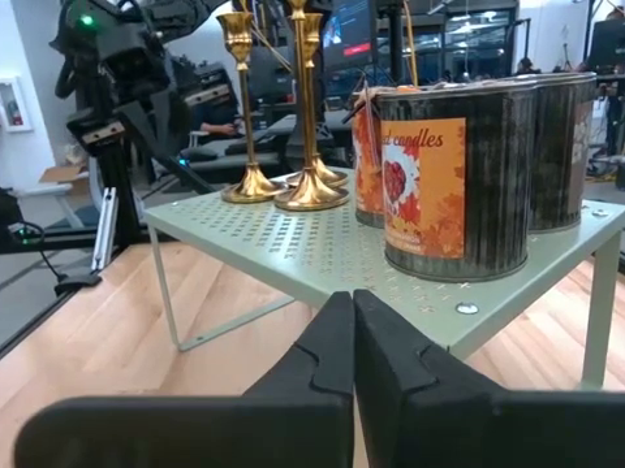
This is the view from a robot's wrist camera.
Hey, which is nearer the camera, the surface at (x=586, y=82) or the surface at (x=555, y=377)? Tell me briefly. The surface at (x=586, y=82), I think.
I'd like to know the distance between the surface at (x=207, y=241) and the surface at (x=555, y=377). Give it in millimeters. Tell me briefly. It comes to 311 mm.
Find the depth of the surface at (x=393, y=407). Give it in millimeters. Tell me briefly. 68 mm or so.
